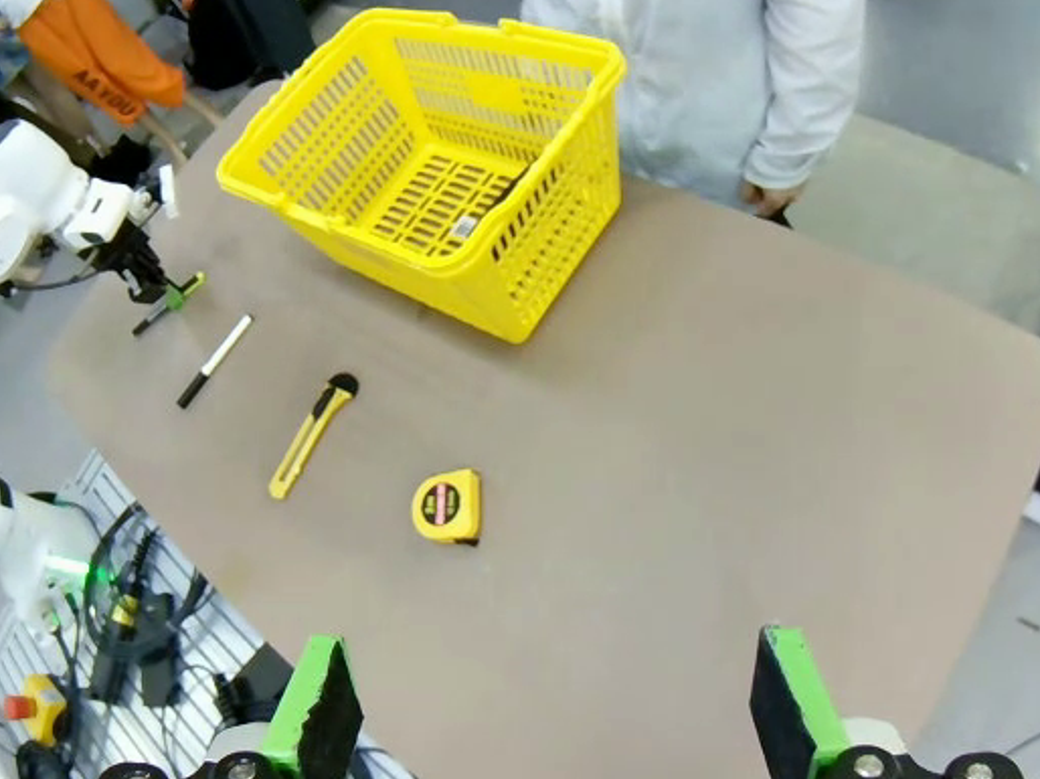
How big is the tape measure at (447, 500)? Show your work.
Real size ~ 5.8 cm
Endpoints: (447, 474), (447, 541)
Size in the image = 541 - 474 = 67 px
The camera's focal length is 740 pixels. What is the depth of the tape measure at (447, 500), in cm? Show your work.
Distance = focal length * real size / size in the image = 740 * 5.8 / 67 = 64.1 cm
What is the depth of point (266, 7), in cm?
218.5
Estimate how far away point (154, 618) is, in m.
0.837
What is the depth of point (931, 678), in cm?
48.5
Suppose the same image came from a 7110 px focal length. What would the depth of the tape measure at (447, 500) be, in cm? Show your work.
Distance = focal length * real size / size in the image = 7110 * 5.8 / 67 = 615.5 cm
